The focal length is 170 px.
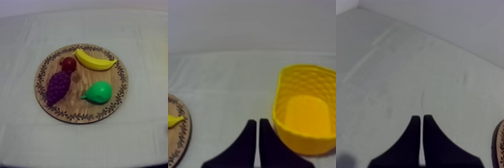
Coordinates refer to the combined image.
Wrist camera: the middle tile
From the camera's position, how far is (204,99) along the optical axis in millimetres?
491

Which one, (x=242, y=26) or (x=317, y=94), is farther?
(x=242, y=26)

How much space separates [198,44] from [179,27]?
0.11m

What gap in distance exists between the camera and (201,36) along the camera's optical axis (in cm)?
65.2

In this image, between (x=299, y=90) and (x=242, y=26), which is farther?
(x=242, y=26)

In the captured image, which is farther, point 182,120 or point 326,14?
point 326,14

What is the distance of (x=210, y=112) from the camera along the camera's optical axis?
1.506 ft

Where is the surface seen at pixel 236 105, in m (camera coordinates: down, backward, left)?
(0.059, -0.475, 0.042)

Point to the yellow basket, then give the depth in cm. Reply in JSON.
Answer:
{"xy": [311, 142], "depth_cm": 30.1}

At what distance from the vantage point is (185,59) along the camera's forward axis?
645mm

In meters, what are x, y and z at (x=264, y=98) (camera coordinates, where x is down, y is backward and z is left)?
(0.041, -0.493, -0.035)

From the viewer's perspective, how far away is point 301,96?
490mm

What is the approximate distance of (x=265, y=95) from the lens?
50.1 cm

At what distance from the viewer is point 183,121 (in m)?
0.42

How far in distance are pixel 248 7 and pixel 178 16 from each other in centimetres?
27.7

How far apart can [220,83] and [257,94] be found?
4.86 inches

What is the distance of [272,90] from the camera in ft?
1.69

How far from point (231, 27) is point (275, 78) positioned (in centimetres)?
25.6
